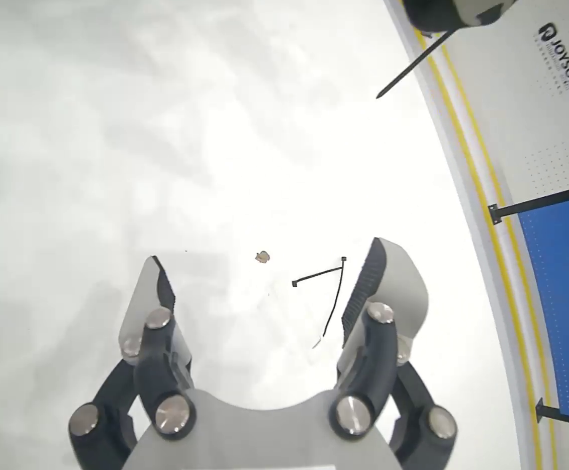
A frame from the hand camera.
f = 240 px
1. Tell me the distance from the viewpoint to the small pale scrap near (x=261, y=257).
22.1 centimetres
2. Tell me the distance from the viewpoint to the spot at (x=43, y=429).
12.9 centimetres
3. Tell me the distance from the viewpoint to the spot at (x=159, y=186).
19.4 centimetres
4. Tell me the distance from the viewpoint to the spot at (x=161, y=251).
18.4 centimetres
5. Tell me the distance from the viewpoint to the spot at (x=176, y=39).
22.9 centimetres
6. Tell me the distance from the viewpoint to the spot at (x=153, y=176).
19.4 centimetres
